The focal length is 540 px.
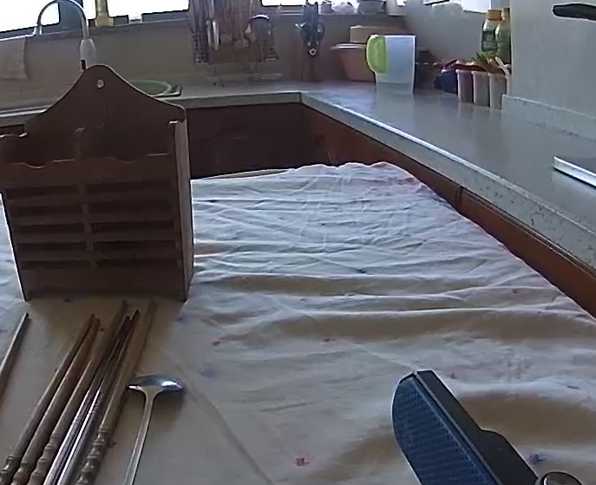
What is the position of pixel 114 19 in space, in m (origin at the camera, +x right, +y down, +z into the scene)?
(-0.673, -0.862, 1.840)

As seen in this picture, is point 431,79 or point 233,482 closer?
point 233,482

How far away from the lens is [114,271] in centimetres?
40.4

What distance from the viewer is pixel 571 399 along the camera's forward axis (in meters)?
0.277

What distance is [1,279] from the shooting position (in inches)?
17.07

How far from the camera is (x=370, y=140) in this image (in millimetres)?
960

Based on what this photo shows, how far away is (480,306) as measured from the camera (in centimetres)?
39.6

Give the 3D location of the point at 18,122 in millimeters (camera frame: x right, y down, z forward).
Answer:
(-788, -345, 1351)

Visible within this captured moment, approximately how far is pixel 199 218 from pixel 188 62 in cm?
147.3

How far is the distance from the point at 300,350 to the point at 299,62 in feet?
5.435

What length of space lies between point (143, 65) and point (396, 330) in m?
1.773

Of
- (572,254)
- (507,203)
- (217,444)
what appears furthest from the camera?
(507,203)

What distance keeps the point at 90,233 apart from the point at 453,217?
39.7 cm

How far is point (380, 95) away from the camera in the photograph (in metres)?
1.388

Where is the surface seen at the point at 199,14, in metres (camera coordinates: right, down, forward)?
(-0.312, -0.781, 1.693)

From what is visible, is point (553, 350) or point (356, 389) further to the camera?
point (553, 350)

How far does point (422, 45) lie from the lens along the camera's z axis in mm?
1879

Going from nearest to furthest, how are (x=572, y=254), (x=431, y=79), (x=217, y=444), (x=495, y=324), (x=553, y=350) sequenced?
(x=217, y=444) → (x=553, y=350) → (x=495, y=324) → (x=572, y=254) → (x=431, y=79)

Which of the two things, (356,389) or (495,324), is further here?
(495,324)

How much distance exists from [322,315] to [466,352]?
0.107 m

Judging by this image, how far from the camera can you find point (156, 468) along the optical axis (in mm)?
240

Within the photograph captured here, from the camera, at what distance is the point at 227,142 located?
1.501m

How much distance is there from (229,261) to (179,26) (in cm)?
164.2
